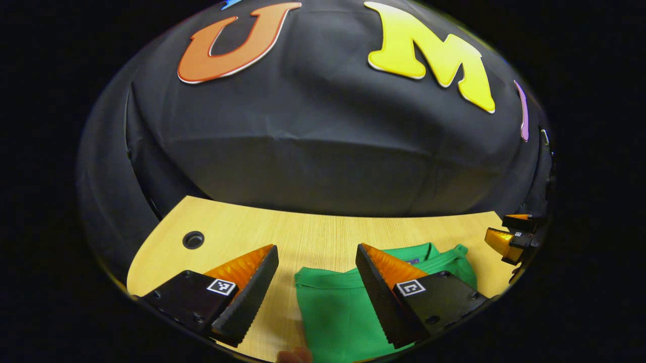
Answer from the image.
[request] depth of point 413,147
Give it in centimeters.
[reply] It's 25.3 centimeters away.
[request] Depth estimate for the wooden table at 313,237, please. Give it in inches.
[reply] I'd estimate 11.6 inches.
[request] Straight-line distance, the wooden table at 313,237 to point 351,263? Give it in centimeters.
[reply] It comes to 9.2 centimeters.
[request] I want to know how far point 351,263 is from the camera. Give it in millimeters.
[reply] About 243 millimeters.
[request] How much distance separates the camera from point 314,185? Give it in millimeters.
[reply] It's 317 millimeters away.
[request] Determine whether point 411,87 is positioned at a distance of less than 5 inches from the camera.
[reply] no
